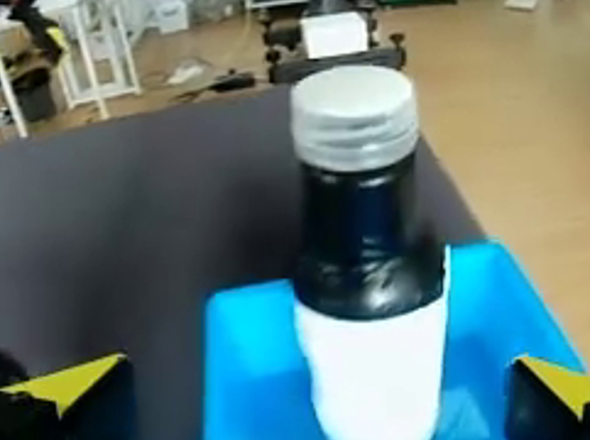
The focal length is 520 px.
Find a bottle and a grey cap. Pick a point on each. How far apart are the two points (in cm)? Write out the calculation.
Bottle: pixel (368, 279), depth ≈ 17.6 cm
Grey cap: pixel (353, 113), depth ≈ 15.1 cm
Offset in the image plane ≈ 5.4 cm
Depth offset = 17.6 − 15.1 = 2.5 cm
Straight-line distance = √(offset in the image plane² + depth offset²) = √(5.4² + 2.5²) = 6.0 cm
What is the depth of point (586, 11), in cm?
337.8
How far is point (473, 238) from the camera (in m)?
0.399
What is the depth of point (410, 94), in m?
0.158
